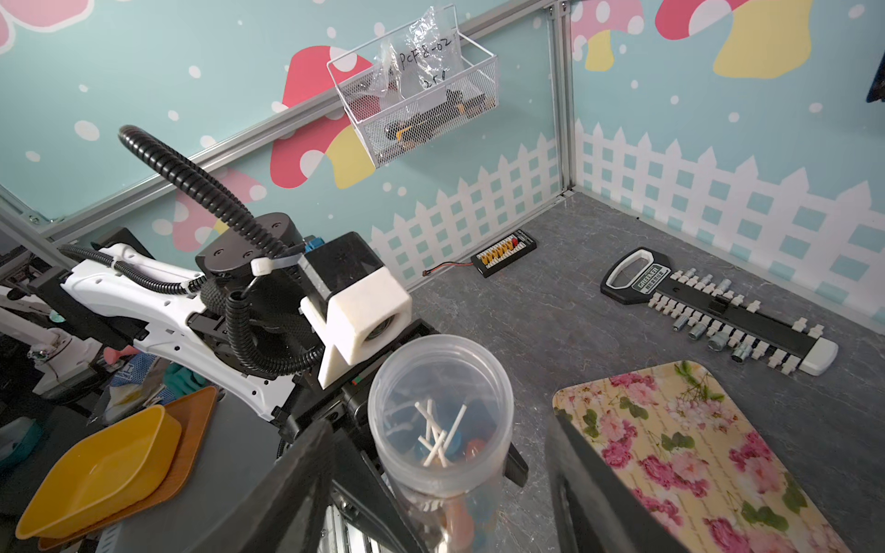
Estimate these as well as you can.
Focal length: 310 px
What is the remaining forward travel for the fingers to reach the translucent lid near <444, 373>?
1.4 inches

